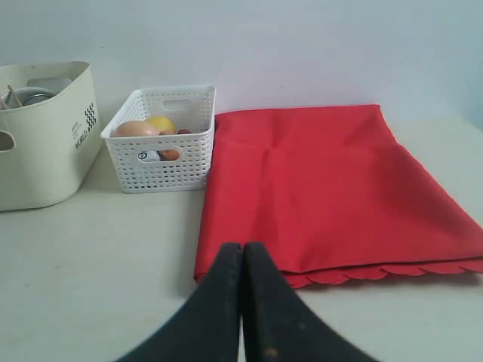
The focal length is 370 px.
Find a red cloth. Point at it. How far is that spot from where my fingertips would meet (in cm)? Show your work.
Where the fingertips would meet: at (245, 270), depth ≈ 12.0 cm
Red cloth: at (325, 181), depth ≈ 51.7 cm
Ahead = object depth - fingertip depth = 51.7 - 12.0 = 39.7 cm
Right of the fingertips ≈ 11.7 cm
Down from the fingertips ≈ -1.3 cm
Straight-line distance = sqrt(ahead^2 + right^2 + down^2) = sqrt(39.7^2 + 11.7^2 + (-1.3)^2) = 41.4 cm
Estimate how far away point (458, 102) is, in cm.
68.4
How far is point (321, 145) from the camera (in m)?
0.60
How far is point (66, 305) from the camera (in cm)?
36.0
